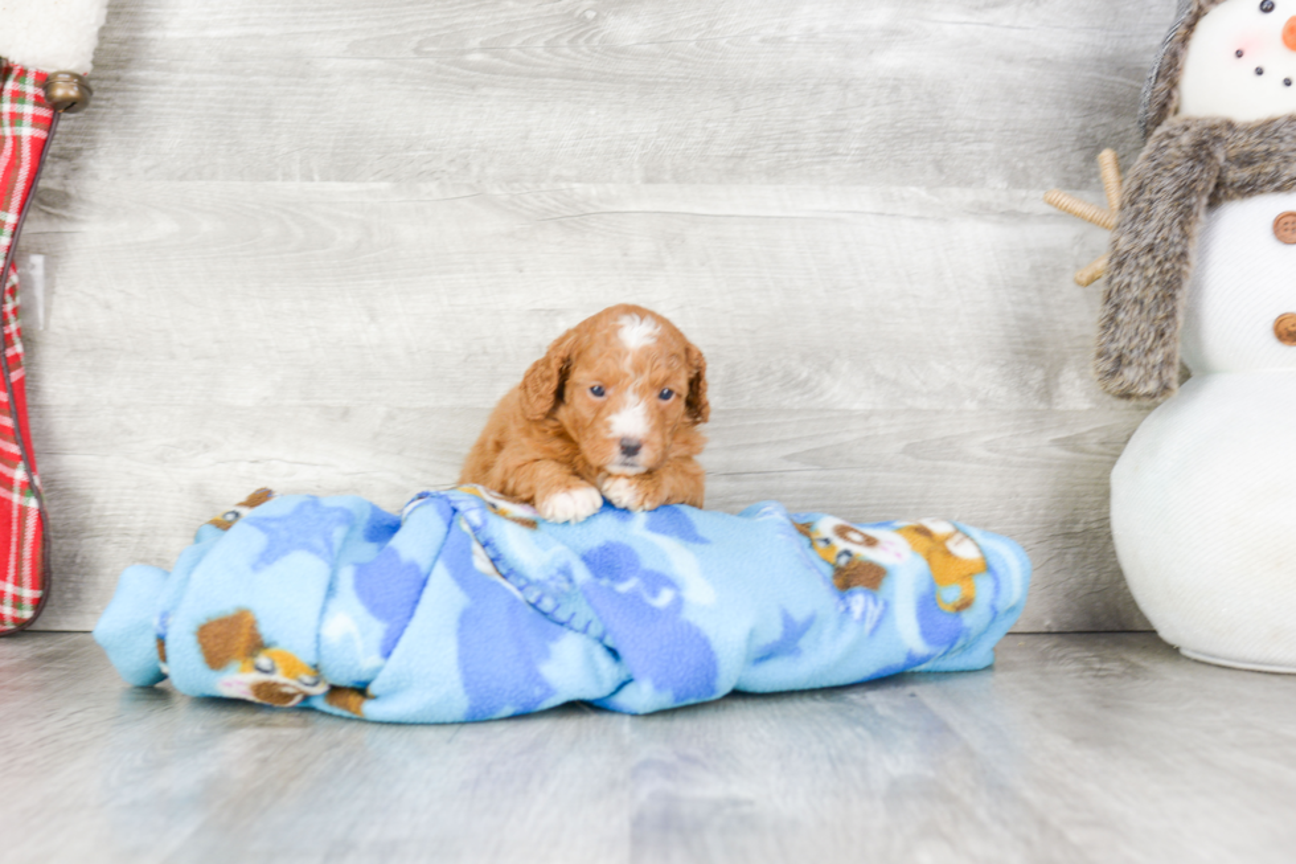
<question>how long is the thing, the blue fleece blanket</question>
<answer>about 48.9 centimetres</answer>
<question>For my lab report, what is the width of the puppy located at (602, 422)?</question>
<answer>about 10.8 centimetres</answer>
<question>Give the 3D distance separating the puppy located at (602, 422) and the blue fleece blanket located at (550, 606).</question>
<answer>about 10.3 centimetres</answer>
